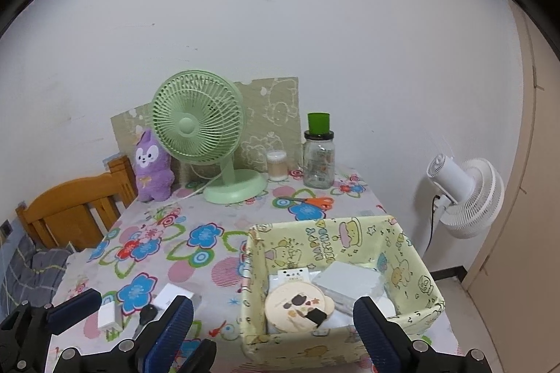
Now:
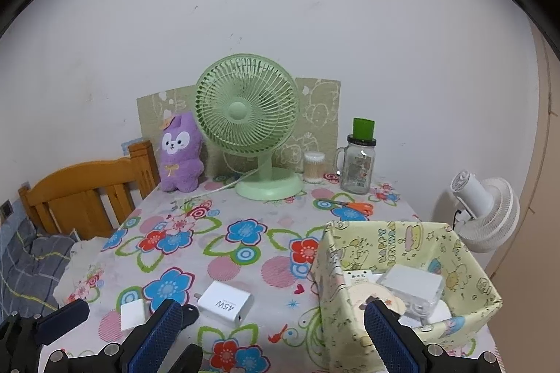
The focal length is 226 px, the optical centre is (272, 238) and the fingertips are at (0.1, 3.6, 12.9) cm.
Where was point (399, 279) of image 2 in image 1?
[331, 278]
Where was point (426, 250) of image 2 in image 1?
[370, 245]
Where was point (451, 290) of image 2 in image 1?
[396, 287]
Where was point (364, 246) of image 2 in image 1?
[295, 246]
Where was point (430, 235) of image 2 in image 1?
[371, 229]
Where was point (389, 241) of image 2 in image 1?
[321, 239]
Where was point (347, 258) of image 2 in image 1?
[280, 258]
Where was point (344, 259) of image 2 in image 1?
[277, 259]
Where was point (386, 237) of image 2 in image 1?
[316, 235]
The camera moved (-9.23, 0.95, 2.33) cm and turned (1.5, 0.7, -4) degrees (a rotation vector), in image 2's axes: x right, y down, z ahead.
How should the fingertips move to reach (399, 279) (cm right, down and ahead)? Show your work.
In image 1: (331, 278)
Lens distortion: too large to triangulate
Estimated depth: about 25.1 cm
Right of the camera: about 16.1 cm
Down from the camera: about 5.3 cm
From the fingertips = (right, down, depth) - fingertips = (16.1, 5.3, 25.1) - (0.1, 3.6, 12.9) = (16.0, 1.7, 12.2) cm
Is that point where the fingertips would close? no
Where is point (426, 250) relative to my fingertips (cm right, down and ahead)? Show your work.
In image 1: (370, 245)
Lens distortion: too large to triangulate
Estimated depth: about 27.4 cm
Right of the camera: about 22.4 cm
Down from the camera: about 1.8 cm
From the fingertips = (right, down, depth) - fingertips = (22.4, 1.8, 27.4) - (0.1, 3.6, 12.9) = (22.3, -1.8, 14.5) cm
Is that point where the fingertips would close? no
